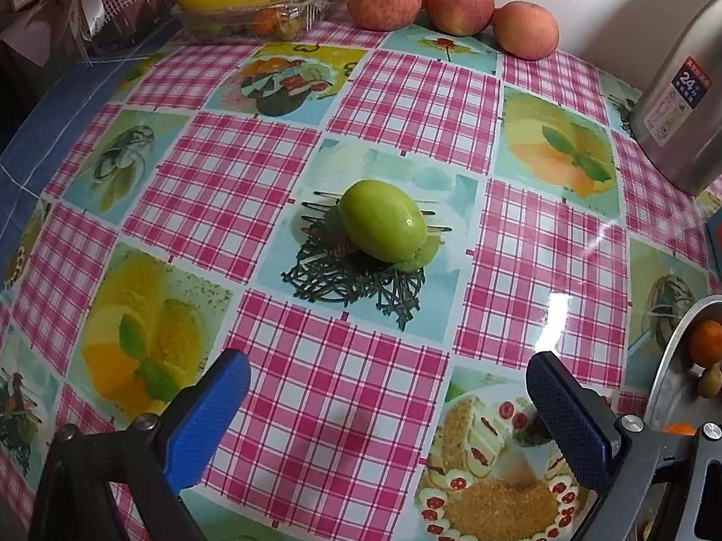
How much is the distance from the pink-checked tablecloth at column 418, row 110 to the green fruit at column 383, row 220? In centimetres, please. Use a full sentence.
The distance from the pink-checked tablecloth to the green fruit is 12.3 centimetres.
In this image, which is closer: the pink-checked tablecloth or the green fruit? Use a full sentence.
Of the pink-checked tablecloth and the green fruit, the one in front from the camera's view is the green fruit.
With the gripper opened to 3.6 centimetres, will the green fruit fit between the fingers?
no
